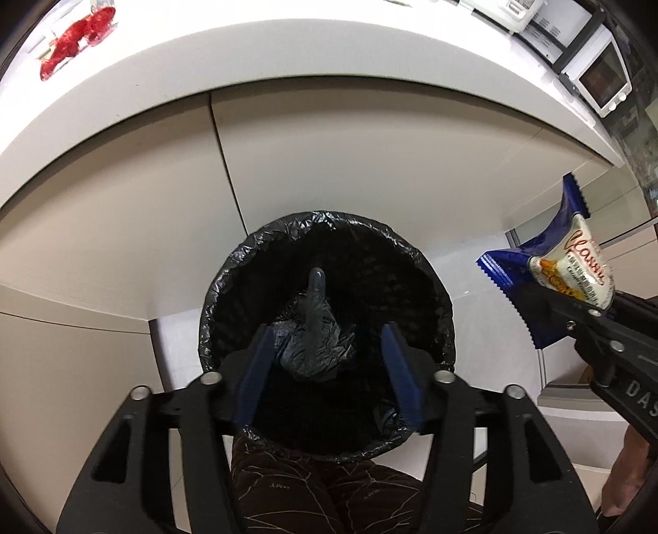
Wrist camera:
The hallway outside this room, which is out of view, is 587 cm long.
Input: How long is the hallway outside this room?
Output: The hallway is 587 cm long.
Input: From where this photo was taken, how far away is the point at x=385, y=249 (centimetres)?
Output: 29.9cm.
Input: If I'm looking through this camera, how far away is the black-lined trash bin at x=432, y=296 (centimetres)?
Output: 28.1cm.
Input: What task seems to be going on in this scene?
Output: Someone seems to be throwing away rubbish using hand-held grippers.
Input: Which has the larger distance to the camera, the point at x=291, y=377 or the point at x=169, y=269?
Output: The point at x=291, y=377.
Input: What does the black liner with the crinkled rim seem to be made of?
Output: Thin plastic
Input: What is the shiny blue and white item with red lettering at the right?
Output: It is a packaged item in a plastic wrapper, probably a snack.
